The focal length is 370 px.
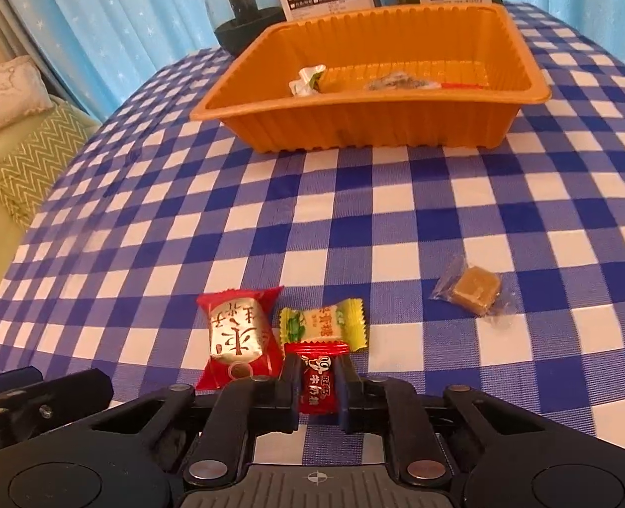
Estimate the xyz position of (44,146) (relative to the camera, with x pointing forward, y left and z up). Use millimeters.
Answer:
(974, 903, 376)

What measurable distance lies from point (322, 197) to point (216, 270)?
9.3 cm

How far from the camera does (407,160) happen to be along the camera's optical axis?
27.2 cm

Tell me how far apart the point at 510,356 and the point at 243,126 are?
26.0 cm

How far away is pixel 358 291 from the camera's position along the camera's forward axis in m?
0.211

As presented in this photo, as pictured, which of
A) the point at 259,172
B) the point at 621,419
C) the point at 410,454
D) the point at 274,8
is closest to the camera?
the point at 410,454

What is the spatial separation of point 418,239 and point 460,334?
0.226 ft

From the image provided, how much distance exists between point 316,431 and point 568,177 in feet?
0.779

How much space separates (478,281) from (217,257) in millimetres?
175

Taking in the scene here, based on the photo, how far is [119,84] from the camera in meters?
1.121

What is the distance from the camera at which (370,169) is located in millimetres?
277

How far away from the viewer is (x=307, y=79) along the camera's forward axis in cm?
34.9

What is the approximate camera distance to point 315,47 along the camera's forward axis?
392 millimetres

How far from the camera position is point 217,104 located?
11.86 inches

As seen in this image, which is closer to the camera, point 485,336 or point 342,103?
point 485,336

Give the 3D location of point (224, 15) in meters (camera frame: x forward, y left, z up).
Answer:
(0.527, 0.150, 0.408)

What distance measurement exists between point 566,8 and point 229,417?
90.4cm

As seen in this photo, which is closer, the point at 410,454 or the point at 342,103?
the point at 410,454

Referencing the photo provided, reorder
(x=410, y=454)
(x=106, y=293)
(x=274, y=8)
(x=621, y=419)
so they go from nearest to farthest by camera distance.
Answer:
(x=410, y=454)
(x=621, y=419)
(x=106, y=293)
(x=274, y=8)

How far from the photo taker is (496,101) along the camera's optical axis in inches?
7.78

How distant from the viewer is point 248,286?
0.775 ft

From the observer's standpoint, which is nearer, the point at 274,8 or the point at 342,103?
the point at 342,103

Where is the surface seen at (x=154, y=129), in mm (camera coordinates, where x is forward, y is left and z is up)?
(451, 213, 170)
